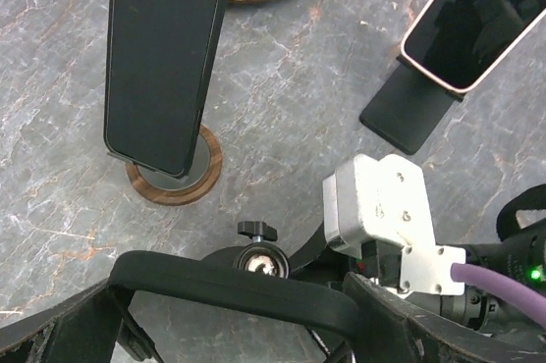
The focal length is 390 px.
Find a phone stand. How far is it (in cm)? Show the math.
Position in the image: (407, 108)
Opposite edges: (381, 89), (435, 125)
Size in pixels = √((435 − 381)² + (125 − 89)²) = 65 px
True size ≈ 6.8 cm
Depth = focal length × true size / size in pixels = 390 × 6.8 / 65 = 40.8 cm
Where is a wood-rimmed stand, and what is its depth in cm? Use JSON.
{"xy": [160, 188], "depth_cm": 36.3}
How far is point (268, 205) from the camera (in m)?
0.37
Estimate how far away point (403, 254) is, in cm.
15.5
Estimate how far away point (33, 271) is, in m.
0.35
